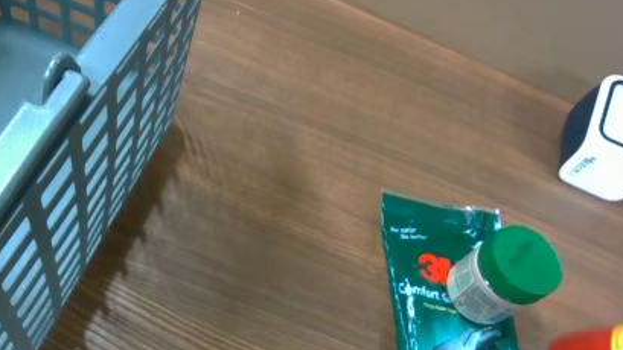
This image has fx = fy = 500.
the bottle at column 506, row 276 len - 0.098 m
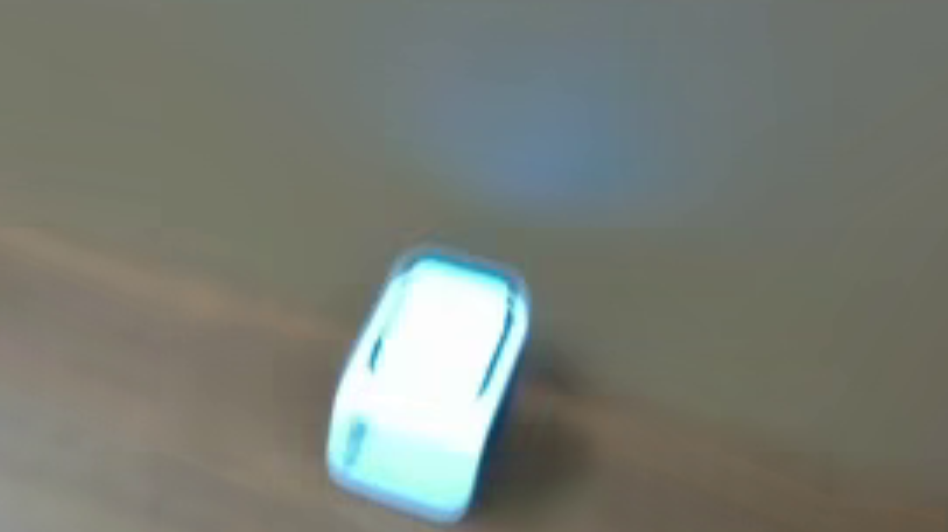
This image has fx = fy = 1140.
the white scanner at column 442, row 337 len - 0.161 m
